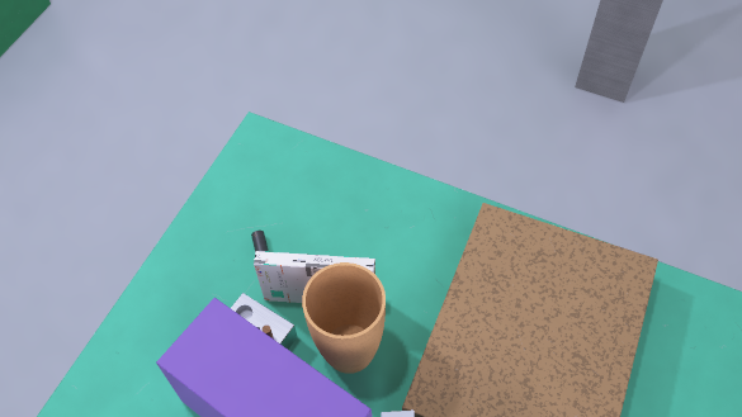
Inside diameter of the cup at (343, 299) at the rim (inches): 2.7 inches
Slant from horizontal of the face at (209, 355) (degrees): 0 deg
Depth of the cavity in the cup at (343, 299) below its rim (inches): 4.3 inches
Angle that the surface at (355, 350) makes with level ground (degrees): 87 deg
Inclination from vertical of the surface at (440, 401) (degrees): 90 deg
